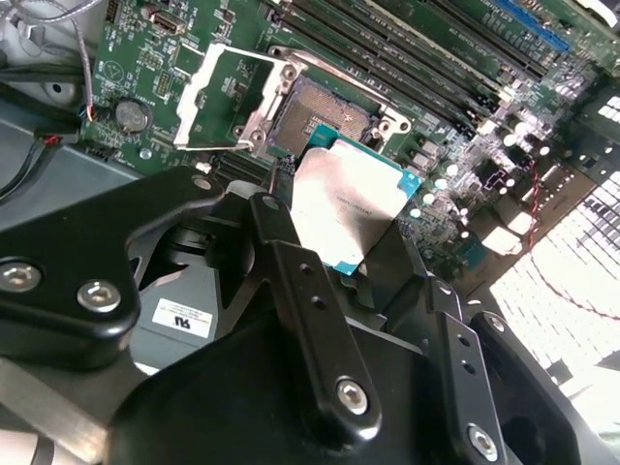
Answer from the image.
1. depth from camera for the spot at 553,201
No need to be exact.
0.26 metres
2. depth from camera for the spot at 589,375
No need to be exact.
0.19 metres
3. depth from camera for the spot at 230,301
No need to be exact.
0.10 metres
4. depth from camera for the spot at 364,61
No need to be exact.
0.23 metres
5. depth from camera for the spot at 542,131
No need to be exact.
0.26 metres
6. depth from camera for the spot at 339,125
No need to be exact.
0.25 metres
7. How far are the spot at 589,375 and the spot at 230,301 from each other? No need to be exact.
0.19 metres
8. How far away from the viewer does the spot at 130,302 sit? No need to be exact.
0.06 metres
